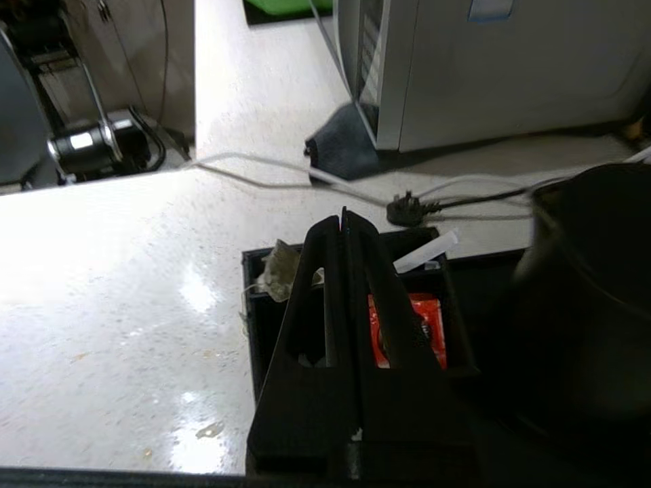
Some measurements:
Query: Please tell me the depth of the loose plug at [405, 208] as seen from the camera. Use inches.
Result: 19.0
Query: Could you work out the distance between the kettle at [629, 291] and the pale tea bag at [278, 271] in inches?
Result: 8.6
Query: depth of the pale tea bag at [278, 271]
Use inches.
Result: 13.1
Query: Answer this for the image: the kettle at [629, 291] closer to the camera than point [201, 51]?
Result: yes
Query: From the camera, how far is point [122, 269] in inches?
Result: 17.9
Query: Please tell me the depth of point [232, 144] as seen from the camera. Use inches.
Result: 23.4
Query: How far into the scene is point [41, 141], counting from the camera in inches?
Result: 62.5
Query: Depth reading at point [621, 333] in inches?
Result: 8.9
